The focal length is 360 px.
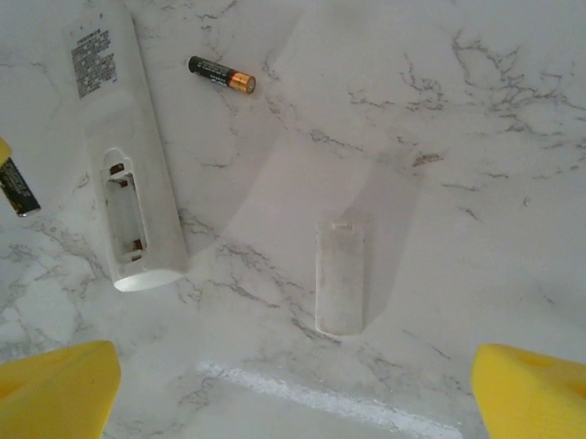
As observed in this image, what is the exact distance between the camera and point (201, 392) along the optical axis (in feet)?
0.720

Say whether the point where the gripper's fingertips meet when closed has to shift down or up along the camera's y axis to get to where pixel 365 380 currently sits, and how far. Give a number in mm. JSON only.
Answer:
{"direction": "down", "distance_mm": 47}

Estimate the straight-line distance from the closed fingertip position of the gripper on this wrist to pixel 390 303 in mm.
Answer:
105

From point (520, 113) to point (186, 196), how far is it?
0.185 meters

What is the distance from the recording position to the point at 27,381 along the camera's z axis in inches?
2.72

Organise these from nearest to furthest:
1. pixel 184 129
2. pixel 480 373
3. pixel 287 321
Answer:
pixel 480 373
pixel 287 321
pixel 184 129

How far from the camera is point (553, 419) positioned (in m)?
0.066

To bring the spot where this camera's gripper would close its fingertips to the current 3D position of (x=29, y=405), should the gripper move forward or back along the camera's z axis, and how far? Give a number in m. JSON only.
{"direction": "back", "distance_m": 0.029}

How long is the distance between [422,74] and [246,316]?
0.533ft

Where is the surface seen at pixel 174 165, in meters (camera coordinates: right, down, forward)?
(-0.075, -0.036, 0.228)

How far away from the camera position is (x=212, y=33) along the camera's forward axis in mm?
220

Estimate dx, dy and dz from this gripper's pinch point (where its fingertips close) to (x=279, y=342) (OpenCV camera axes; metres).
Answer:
(-0.008, 0.032, 0.111)

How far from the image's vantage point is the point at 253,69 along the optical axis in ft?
0.691

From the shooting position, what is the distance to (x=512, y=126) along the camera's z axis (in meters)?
0.169

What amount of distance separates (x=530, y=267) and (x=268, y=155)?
14.4 cm

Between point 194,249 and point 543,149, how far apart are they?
0.192 metres

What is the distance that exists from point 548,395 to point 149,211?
0.197m

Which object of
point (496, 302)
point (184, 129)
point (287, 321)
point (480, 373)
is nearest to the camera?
point (480, 373)

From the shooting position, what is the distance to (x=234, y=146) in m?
0.214

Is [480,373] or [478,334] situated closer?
[480,373]

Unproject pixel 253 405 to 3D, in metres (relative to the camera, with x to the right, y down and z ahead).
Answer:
(-0.023, 0.107, 0.209)

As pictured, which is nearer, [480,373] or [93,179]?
[480,373]

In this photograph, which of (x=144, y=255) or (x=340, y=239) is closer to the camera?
(x=340, y=239)

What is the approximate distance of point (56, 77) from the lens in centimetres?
26.0

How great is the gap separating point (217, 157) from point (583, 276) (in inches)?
7.69

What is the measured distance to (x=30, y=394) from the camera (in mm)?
65

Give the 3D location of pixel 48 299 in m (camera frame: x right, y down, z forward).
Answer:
(-0.178, 0.056, 0.260)
